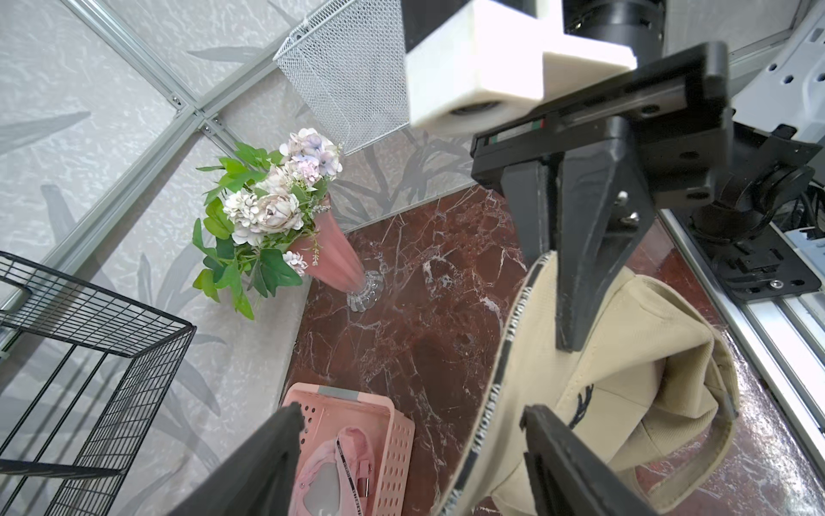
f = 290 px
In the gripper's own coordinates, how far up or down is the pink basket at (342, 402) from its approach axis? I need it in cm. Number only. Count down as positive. 31.3
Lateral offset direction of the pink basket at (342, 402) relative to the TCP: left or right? left
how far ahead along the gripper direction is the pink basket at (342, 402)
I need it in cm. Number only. 25.1
